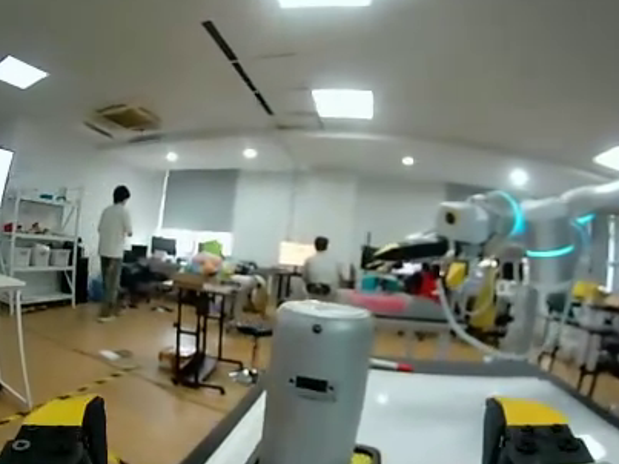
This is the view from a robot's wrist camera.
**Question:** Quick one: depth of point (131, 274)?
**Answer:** 4532 millimetres

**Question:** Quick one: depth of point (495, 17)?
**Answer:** 1570 millimetres

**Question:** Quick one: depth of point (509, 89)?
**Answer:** 2377 millimetres

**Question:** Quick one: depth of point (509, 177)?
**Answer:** 4499 millimetres

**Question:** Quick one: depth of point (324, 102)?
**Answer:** 3208 millimetres

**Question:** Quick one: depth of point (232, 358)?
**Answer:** 2822 millimetres

